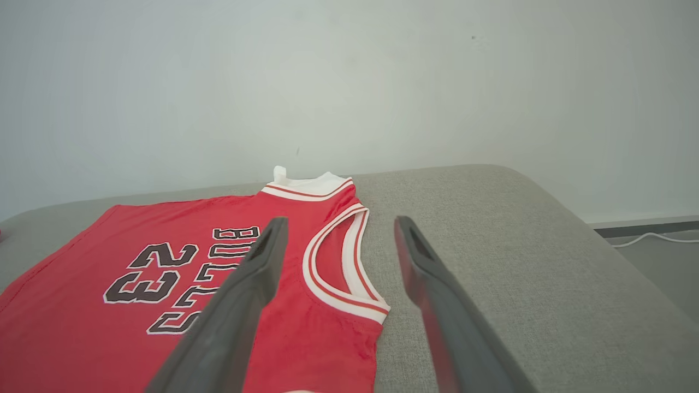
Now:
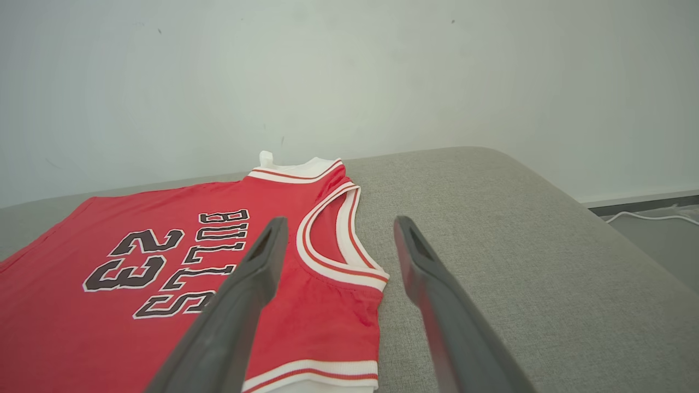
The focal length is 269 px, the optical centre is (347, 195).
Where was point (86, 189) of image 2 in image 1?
[112, 192]
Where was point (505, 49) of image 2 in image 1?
[525, 66]
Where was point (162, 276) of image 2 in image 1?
[175, 292]
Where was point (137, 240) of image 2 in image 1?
[155, 253]
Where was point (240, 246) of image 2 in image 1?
hidden
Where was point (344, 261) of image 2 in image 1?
[347, 289]
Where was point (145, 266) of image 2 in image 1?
[160, 281]
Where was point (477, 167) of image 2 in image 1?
[489, 189]
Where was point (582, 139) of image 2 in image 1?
[606, 157]
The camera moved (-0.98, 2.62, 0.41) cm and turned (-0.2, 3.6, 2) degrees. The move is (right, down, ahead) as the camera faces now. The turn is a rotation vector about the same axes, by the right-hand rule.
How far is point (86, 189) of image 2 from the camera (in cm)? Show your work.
Match in image 1: (112, 192)
Lens distortion: too large to triangulate
Depth by eye ≈ 62.6 cm
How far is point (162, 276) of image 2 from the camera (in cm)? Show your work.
Match in image 1: (175, 292)
Lens distortion: small
Corrected for the turn = (175, 292) rotated by (0.2, -3.6, -2) degrees = (154, 302)
Parallax in y = 302 − 276 = 26 px
Pixels from centre = 302 − 195 = 107 px
Depth = (focal length × move down − pixels from centre × move ahead) / parallax = (269 × 2.62 − 107 × 0.41) / 26 = (704.78 − 43.87) / 26 = 660.91 / 26 = 25.4 cm
